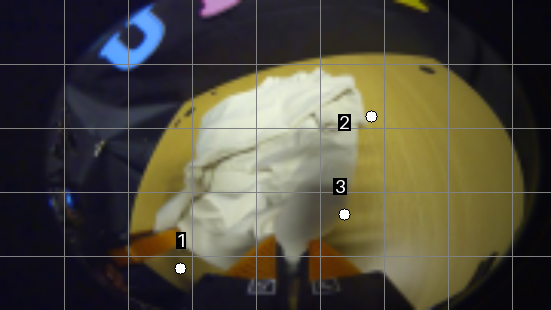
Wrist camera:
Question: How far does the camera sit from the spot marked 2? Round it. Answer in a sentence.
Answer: I'd estimate 26 cm.

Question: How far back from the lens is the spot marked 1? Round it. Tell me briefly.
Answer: Around 22 cm.

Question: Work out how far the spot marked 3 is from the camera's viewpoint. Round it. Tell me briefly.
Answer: Close to 19 cm.

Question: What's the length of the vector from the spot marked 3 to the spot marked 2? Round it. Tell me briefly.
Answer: Best guess: 20 cm.

